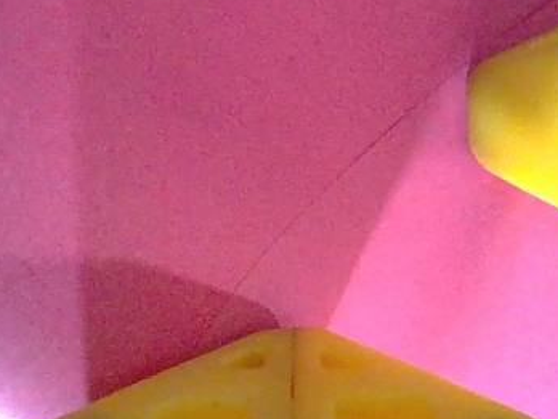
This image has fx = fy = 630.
- How far are the fingers' ends from the pink sheet at 129,20? Tell me briefly.
- 56 millimetres in a straight line.
